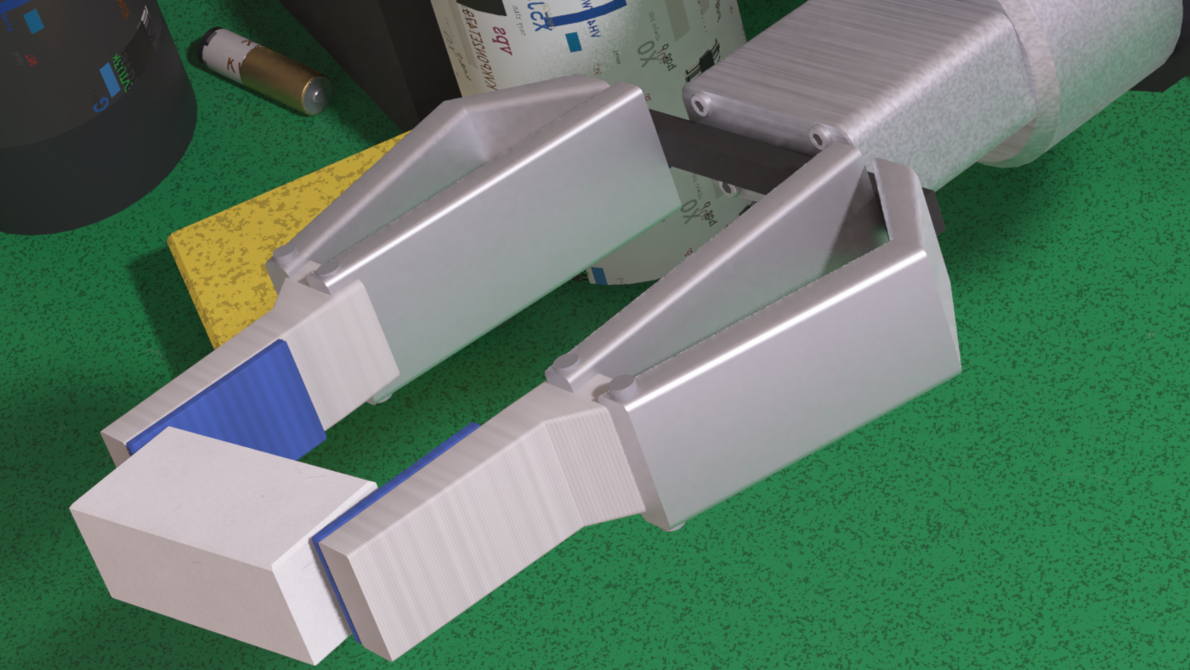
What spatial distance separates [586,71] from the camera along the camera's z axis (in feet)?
3.093

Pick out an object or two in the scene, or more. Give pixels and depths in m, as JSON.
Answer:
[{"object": "block", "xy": [223, 540], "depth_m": 0.551}]

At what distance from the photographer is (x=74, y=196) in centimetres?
107.4

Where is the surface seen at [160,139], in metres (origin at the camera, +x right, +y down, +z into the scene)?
(-0.141, -0.063, 1.083)

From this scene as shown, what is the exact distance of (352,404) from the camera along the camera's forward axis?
2.023 feet

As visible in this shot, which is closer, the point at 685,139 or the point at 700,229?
the point at 685,139

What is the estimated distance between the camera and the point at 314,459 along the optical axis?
3.261 feet

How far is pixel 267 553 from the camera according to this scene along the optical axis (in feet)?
1.783

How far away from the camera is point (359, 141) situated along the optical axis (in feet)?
3.554

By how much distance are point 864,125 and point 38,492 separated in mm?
467

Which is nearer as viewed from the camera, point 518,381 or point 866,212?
point 866,212

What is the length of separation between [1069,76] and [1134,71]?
22mm

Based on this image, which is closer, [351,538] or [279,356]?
[351,538]

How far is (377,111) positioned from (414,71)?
5.4cm

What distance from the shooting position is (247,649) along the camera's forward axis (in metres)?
0.951

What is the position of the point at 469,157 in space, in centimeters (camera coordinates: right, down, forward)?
(-2.5, -3.5, 65.7)

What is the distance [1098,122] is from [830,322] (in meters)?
0.484

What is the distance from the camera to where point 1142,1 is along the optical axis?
63.4 cm
